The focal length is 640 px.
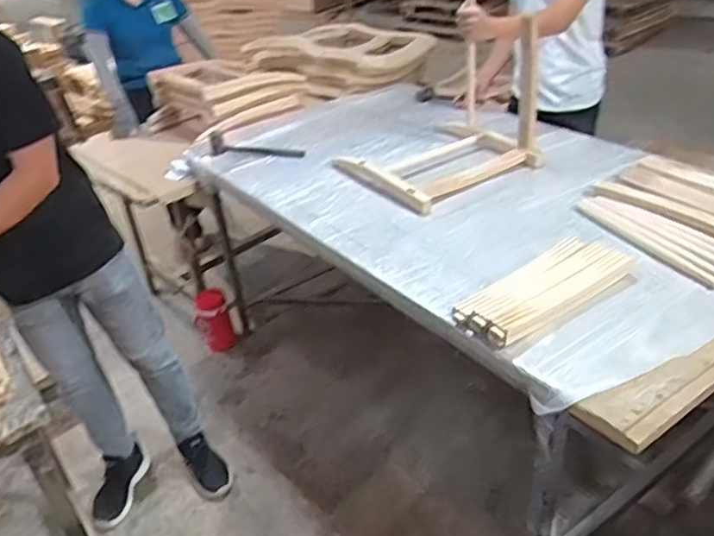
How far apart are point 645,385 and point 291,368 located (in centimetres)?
130.3

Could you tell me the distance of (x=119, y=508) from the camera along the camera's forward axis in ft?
6.20

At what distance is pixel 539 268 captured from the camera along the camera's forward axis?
4.475 ft

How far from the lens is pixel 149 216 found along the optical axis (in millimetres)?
2695

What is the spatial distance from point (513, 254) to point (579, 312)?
29.6 centimetres

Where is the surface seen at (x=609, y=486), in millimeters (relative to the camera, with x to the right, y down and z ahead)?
(731, 633, 1858)

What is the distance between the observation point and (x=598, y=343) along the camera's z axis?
1.19 m

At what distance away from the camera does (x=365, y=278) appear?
4.937 feet

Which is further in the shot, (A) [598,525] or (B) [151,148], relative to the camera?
(B) [151,148]

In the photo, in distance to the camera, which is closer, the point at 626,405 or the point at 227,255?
the point at 626,405

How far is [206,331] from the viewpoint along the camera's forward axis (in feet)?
7.75

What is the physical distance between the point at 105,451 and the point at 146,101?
59.60 inches

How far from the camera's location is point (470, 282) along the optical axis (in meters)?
1.40

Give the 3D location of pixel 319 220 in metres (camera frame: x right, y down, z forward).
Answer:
(-0.102, -0.128, 1.730)

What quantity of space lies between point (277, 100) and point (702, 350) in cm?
166.8

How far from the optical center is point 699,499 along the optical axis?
1798 mm

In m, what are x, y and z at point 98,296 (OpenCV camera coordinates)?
(-0.635, 0.070, 1.563)

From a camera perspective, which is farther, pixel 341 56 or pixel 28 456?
pixel 341 56

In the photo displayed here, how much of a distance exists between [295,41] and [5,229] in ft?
5.82

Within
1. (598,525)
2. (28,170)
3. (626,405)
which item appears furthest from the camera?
(598,525)

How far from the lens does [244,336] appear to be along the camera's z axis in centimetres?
264.6

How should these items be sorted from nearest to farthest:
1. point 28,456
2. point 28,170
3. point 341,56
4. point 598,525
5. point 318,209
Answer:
point 28,456, point 28,170, point 598,525, point 318,209, point 341,56

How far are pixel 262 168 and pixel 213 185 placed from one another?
0.29 m
